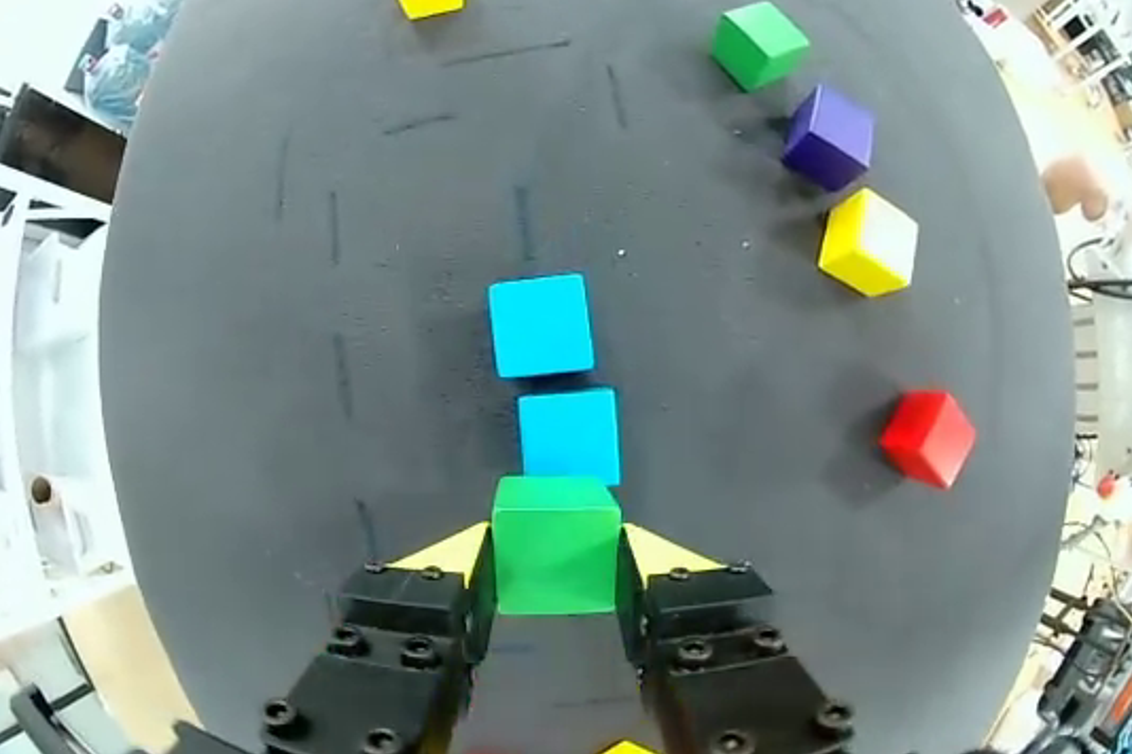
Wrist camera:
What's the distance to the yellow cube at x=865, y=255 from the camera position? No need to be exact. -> ~13 centimeters
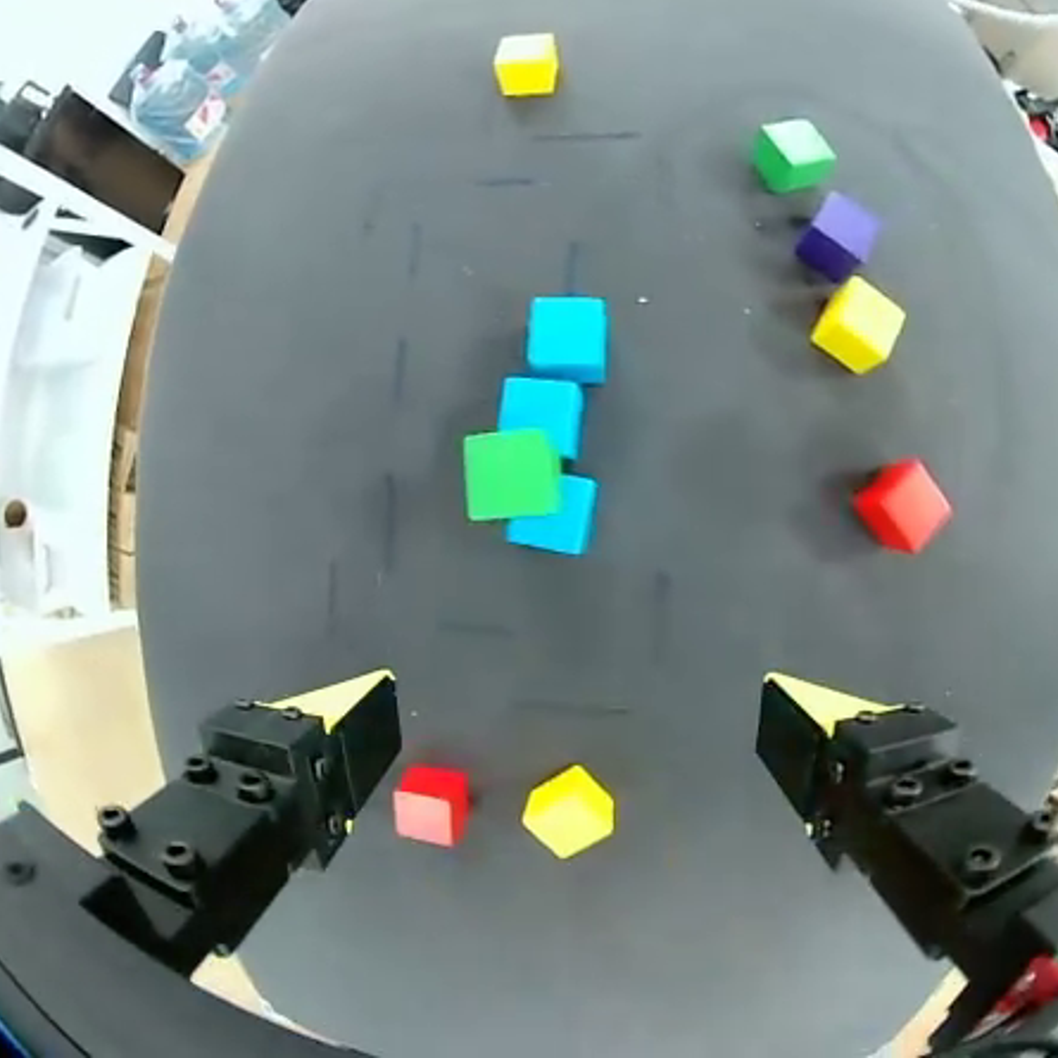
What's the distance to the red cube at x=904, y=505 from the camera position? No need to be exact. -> ~18 centimeters
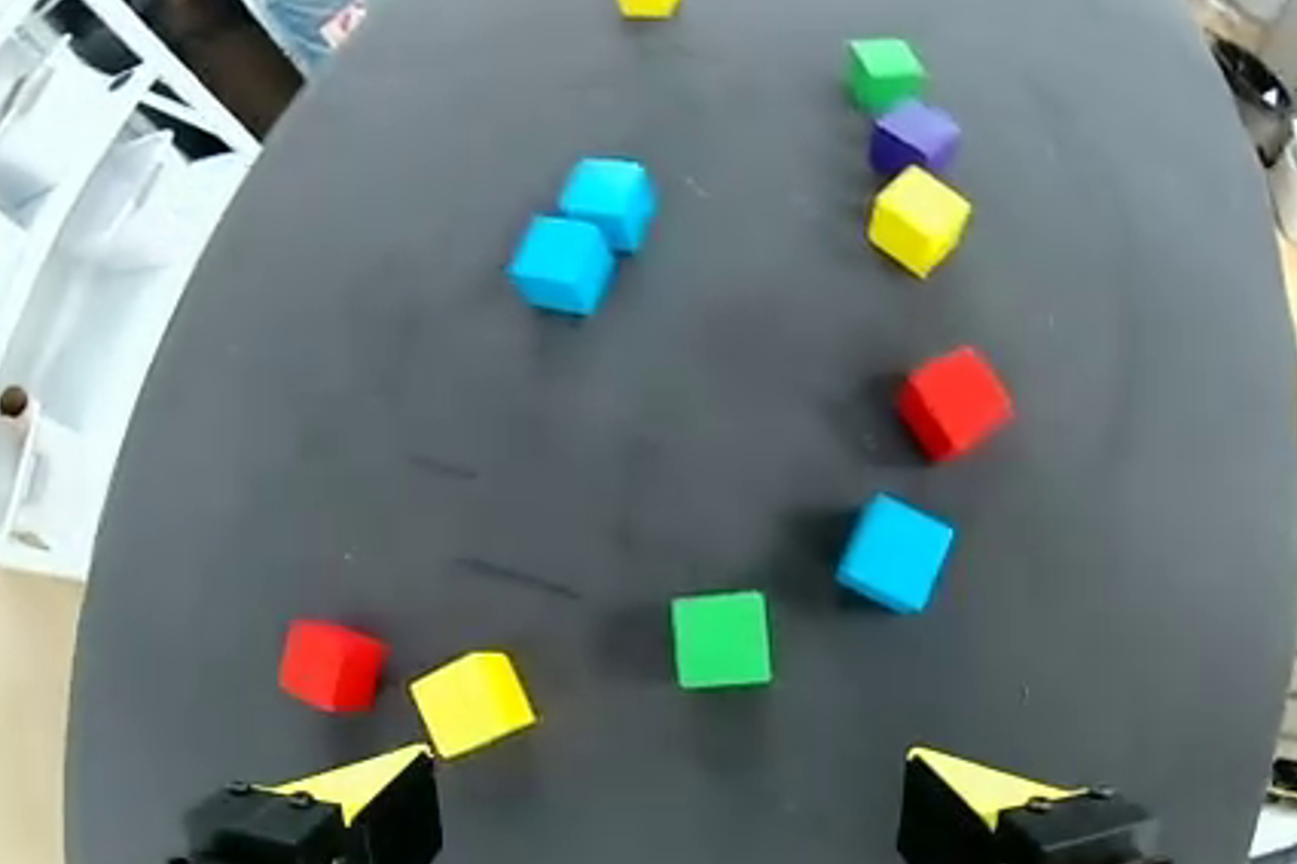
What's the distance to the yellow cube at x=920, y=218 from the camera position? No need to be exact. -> ~22 centimeters
